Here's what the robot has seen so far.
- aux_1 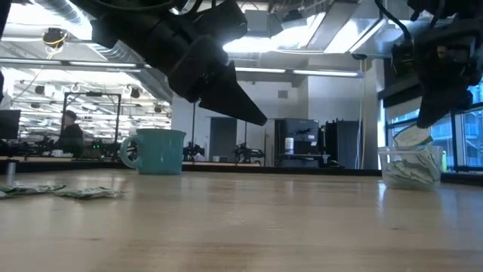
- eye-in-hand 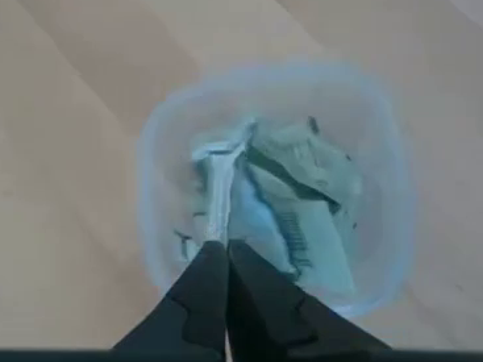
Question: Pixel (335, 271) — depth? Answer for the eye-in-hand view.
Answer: 15.9 centimetres.

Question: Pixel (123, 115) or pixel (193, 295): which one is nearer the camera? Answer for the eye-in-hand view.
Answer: Pixel (193, 295).

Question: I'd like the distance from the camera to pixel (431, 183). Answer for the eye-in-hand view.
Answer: 18.1 centimetres.

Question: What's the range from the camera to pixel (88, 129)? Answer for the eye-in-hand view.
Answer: 20.3 centimetres.

